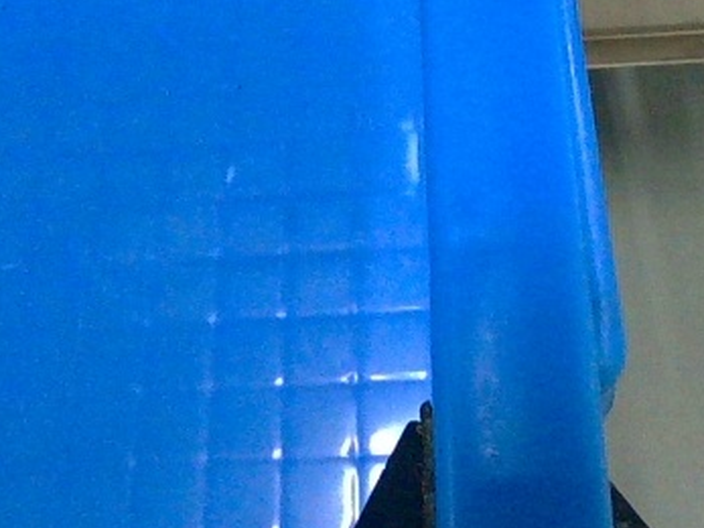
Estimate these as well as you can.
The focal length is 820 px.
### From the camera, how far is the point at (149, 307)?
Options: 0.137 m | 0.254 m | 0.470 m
0.254 m

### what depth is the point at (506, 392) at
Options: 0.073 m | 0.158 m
0.073 m

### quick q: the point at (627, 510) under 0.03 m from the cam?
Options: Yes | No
No

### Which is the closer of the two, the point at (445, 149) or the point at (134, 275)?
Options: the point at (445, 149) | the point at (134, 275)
the point at (445, 149)

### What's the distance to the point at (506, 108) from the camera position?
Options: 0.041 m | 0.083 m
0.083 m

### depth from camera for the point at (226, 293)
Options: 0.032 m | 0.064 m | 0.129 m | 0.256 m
0.256 m

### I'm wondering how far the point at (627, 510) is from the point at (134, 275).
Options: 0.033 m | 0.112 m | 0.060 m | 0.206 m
0.206 m

